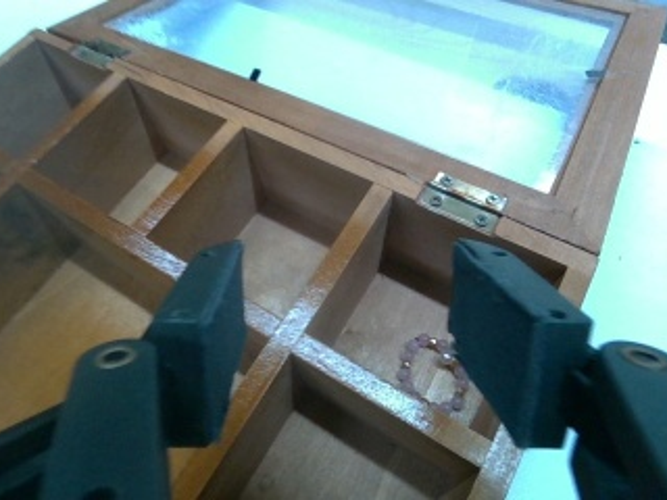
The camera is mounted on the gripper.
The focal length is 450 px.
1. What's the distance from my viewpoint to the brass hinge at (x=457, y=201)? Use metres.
0.146 m
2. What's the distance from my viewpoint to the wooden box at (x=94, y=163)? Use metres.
0.198 m
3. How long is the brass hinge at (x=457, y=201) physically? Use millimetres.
25 mm
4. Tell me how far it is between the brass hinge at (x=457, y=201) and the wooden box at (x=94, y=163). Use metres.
0.152 m
